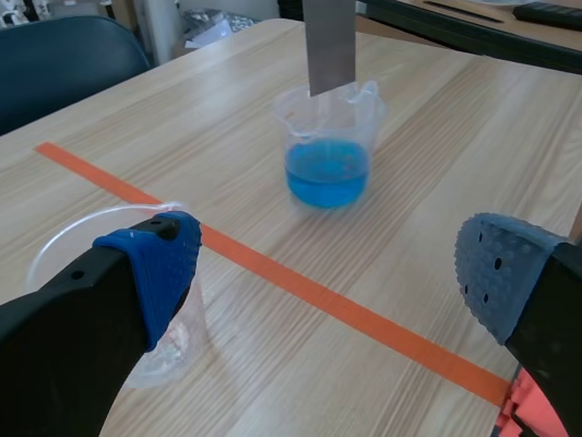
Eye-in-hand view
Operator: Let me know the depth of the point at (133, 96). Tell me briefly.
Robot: Along the camera's viewing axis, the point at (133, 96) is 23.8 inches out.
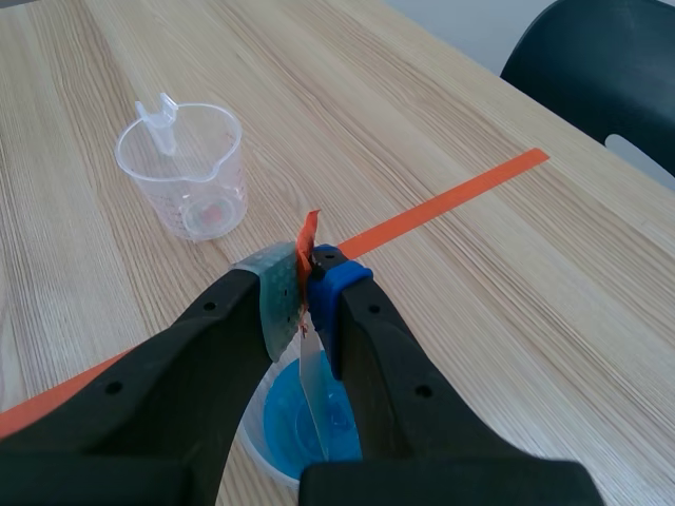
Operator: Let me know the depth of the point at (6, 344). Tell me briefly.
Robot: Along the camera's viewing axis, the point at (6, 344) is 12.4 inches out.
